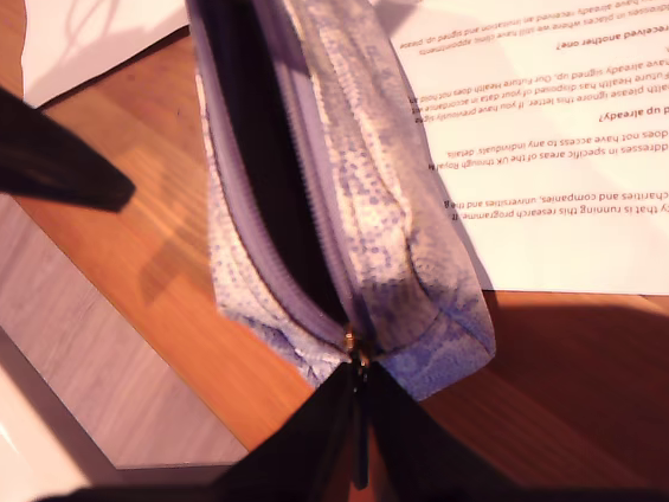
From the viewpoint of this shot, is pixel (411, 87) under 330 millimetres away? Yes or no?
Yes.
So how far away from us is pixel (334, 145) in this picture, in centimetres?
12.2 centimetres from the camera.
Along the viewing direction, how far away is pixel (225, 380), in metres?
It's 0.236 metres away.
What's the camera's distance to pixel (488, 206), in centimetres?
The depth is 19.5 centimetres.
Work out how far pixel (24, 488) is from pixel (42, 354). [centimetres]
About 7.1 centimetres, straight-line.
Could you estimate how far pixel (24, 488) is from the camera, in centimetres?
It's about 26.0 centimetres away.
